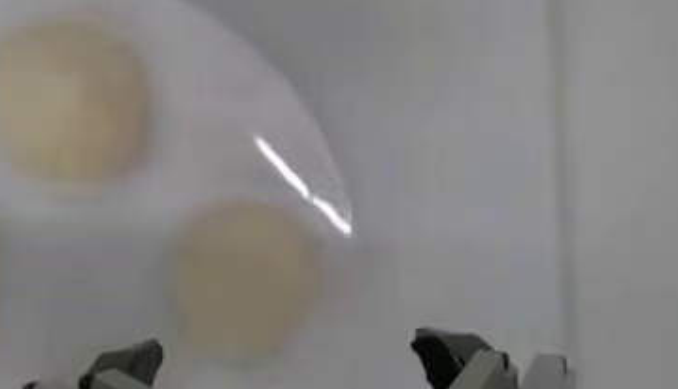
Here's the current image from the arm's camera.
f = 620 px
[request] camera to pixel [255, 253] distance pls
[reply] about 35.9 centimetres
[request] Tell me the distance from the camera to pixel [665, 68].
[reply] about 62.6 centimetres
[request] How far is pixel [552, 138] from me, looking through this camera?
[reply] about 52.8 centimetres
